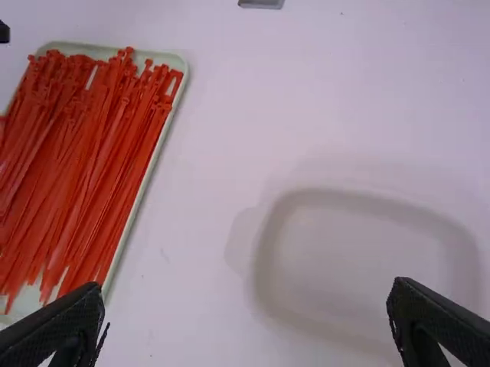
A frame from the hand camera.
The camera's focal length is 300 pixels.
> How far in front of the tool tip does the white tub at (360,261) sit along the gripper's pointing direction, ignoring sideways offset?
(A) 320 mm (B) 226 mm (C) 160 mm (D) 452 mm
C
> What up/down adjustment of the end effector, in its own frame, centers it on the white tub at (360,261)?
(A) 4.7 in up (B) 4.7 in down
B
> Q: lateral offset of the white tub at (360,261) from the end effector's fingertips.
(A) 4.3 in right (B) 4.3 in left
A
